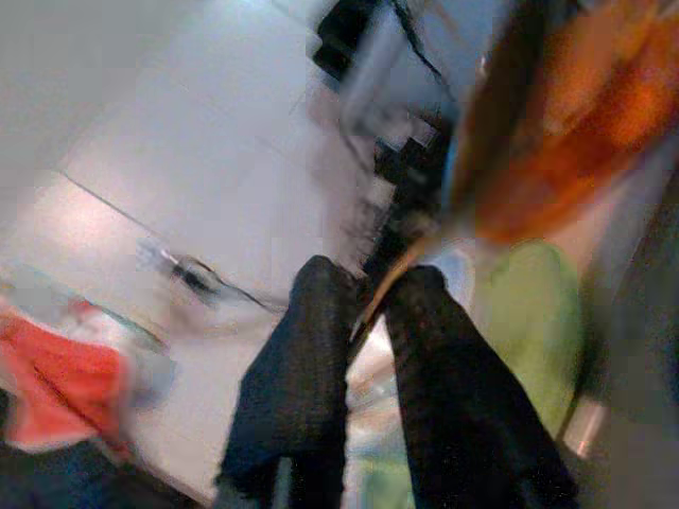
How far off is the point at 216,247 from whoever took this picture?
31.3in
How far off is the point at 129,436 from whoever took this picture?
29.4in
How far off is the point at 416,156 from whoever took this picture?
26.3in
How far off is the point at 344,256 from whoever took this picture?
32.9in
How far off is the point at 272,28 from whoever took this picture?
34.3in
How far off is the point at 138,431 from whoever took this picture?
29.3in
